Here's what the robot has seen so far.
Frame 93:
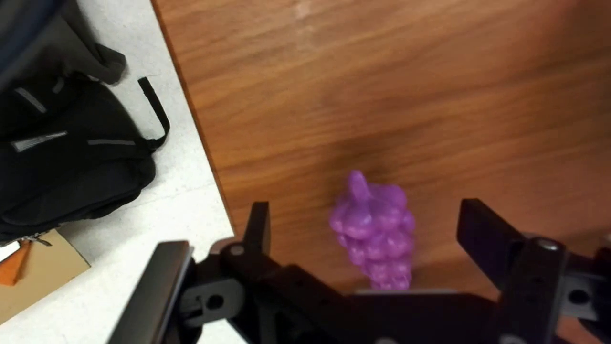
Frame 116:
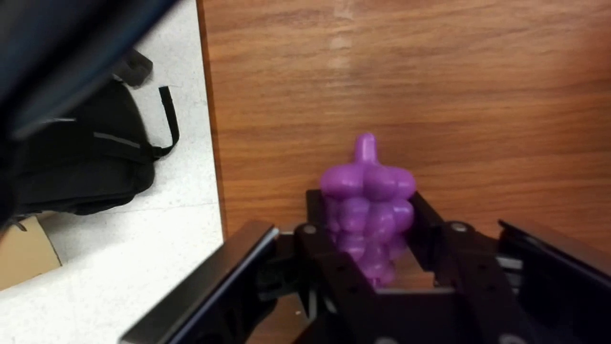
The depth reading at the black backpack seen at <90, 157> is 74.2 cm.
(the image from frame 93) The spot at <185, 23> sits 18.9 cm from the camera.
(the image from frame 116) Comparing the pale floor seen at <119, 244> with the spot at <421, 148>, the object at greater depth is the pale floor seen at <119, 244>.
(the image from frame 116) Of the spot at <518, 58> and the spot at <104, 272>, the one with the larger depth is the spot at <104, 272>.
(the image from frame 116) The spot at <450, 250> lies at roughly 10.6 cm from the camera.
